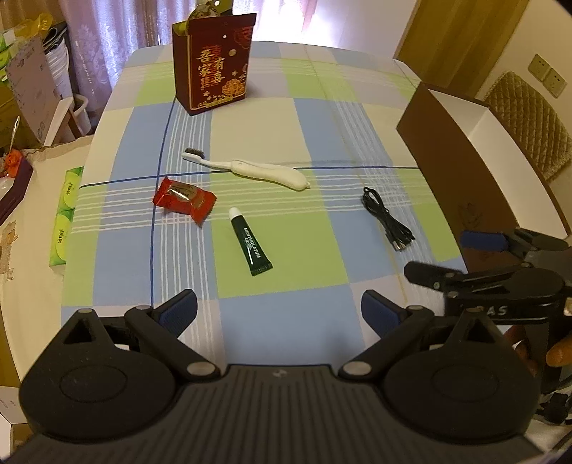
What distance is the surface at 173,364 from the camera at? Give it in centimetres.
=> Roughly 6.1 cm.
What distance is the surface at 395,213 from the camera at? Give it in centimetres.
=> Roughly 36.2 cm.
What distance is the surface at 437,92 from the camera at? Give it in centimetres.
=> Roughly 38.7 cm.
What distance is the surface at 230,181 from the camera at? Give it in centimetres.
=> Roughly 34.8 cm.
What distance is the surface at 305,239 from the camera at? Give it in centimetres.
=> Roughly 32.1 cm.
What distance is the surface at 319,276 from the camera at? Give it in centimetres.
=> Roughly 30.0 cm.
